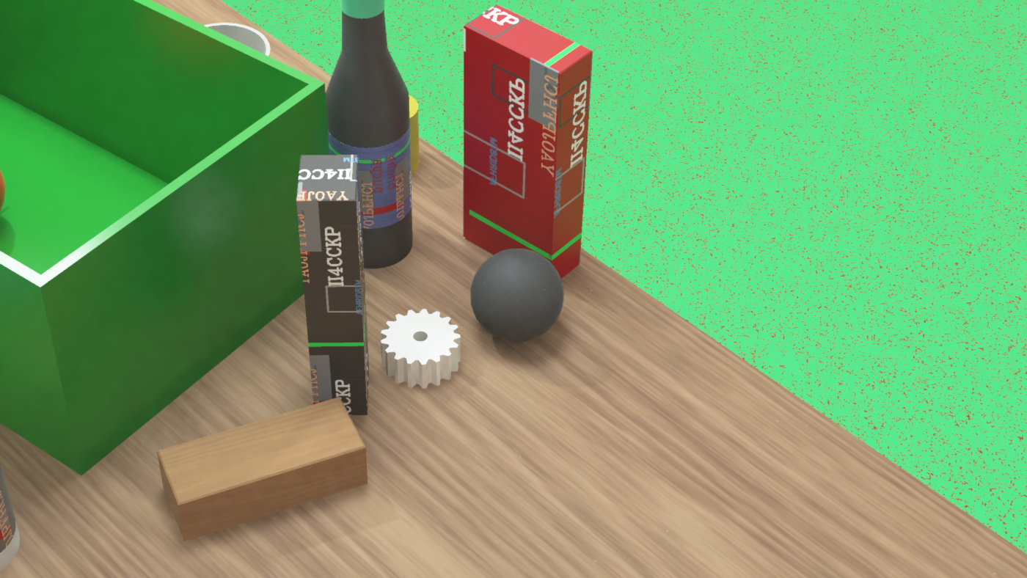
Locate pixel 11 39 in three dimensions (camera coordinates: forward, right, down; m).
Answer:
(1.415, -0.402, -0.200)

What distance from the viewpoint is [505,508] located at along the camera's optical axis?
115.8cm

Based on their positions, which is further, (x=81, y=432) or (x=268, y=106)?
(x=268, y=106)

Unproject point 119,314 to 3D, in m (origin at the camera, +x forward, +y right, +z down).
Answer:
(1.132, -0.252, 0.016)

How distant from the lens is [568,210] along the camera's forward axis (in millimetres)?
1281

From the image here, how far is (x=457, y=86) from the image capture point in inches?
111.03

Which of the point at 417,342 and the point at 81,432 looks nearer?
the point at 81,432

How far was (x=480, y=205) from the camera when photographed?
1318 millimetres

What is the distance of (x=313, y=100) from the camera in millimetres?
1210

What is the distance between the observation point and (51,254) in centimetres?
132.8

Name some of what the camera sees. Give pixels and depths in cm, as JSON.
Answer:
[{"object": "bottle", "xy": [373, 130], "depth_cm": 124.0}, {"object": "block", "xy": [262, 468], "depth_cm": 113.0}]

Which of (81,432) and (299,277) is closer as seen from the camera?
(81,432)

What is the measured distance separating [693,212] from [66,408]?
1585 mm

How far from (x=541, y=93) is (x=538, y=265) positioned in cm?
12.2

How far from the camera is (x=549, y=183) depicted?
1251 mm

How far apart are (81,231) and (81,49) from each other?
0.14 meters

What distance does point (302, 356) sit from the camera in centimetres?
125.8

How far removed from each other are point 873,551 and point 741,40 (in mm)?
1888
